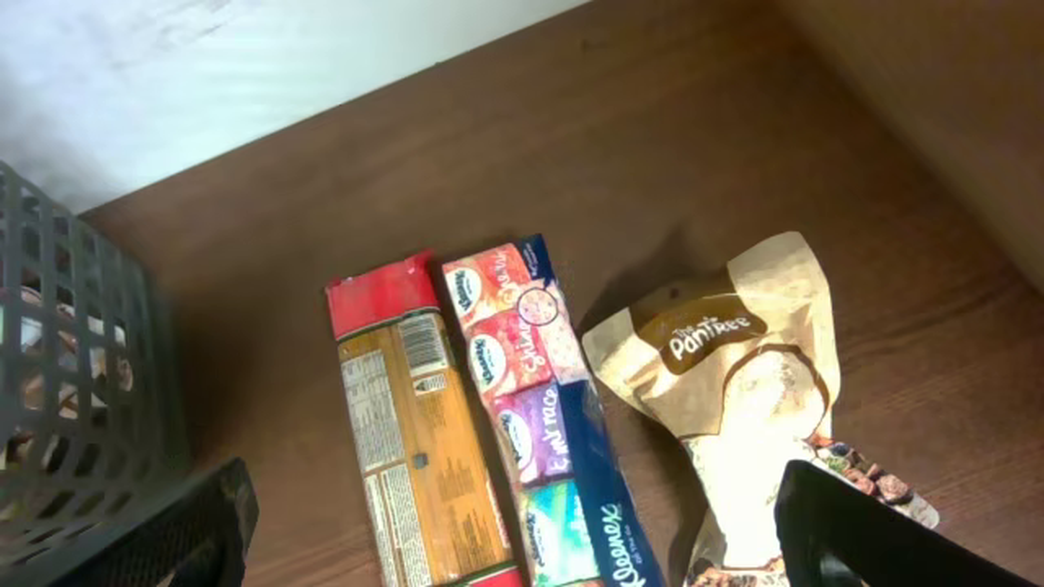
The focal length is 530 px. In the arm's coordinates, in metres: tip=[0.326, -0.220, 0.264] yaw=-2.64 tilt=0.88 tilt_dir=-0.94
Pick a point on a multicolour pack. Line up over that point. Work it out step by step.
Multicolour pack: at (581, 529)
Going straight down, the gripper lands at: (577, 521)
Gap right in the picture: about 0.002 m
Gap up in the picture: about -0.005 m
Picture right, in the arm's axes = (cos(yaw), sin(yaw)) = (cos(-2.64), sin(-2.64)) = (-0.877, -0.481)
Picture up, in the arm's axes = (-sin(yaw), cos(yaw)) = (0.481, -0.877)
Move = gap right * picture right + gap up * picture up = 0.002 * (-0.877, -0.481) + (-0.005) * (0.481, -0.877) = (-0.004, 0.003) m
Target = tip + move = (0.326, -0.220) + (-0.004, 0.003) = (0.322, -0.217) m
Distance to move = sqrt((-0.004)^2 + 0.003^2) = 0.005 m
Already lined up (within 0.02 m)? 0.005 < 0.02, so yes
